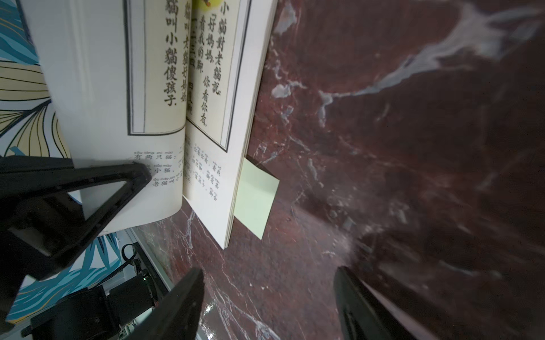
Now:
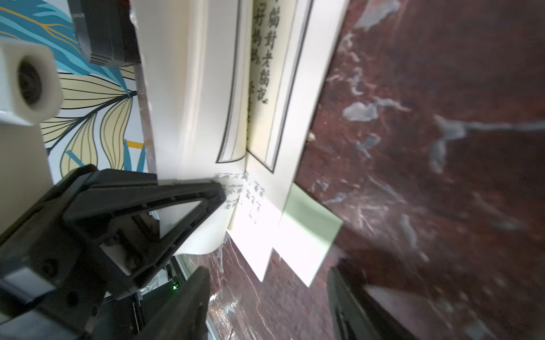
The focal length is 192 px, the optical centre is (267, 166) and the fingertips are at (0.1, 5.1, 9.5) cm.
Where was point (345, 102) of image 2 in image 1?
[272, 85]
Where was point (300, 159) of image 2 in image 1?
[247, 131]
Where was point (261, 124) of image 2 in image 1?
[216, 112]
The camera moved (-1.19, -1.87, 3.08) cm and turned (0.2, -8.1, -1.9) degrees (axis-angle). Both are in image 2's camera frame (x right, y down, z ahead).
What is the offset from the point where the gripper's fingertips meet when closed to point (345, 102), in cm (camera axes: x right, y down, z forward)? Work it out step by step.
Same point in image 1: (272, 85)
Lens distortion: small
With the camera's turn undone = (272, 85) rotated by (-0.2, 8.1, 1.9) degrees = (302, 85)
Parallax in x = 302 - 345 = -43 px
Pixels from centre = 302 - 267 = 35 px
Depth = (focal length * move right - pixels from centre * move ahead) / parallax = (192 * (-1.19) - 35 * 3.08) / (-43) = (-228.48 - 107.8) / (-43) = -336.28 / (-43) = 7.8 cm
Right of the camera: about 3.2 cm
Down from the camera: about -2.4 cm
Offset = (right, down, depth) - fingertips = (3.2, -2.4, 7.8) - (0.1, 5.1, 9.5) = (3.1, -7.5, -1.7) cm
Would closing now pinch that exact spot? no
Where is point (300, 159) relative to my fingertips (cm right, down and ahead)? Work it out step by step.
Same point in image 1: (247, 131)
Lens distortion: small
With the camera's turn undone = (247, 131) rotated by (-0.2, 8.1, 1.9) degrees = (275, 132)
Parallax in y = 132 - 159 = -27 px
Pixels from centre = 132 - 166 = -34 px
Depth = (focal length * move down - pixels from centre * move ahead) / parallax = (192 * (-1.87) - (-34) * 3.08) / (-27) = (-359.04 - (-104.72)) / (-27) = -254.32 / (-27) = 9.4 cm
Right of the camera = (x - centre x) * depth / focal length = (300 - 267) * 9.4 / 192 = 1.6 cm
Down from the camera = (y - centre y) * depth / focal length = (159 - 166) * 9.4 / 192 = -0.3 cm
Offset = (right, down, depth) - fingertips = (1.6, -0.3, 9.4) - (0.1, 5.1, 9.5) = (1.5, -5.4, -0.1) cm
Would closing now pinch that exact spot? no
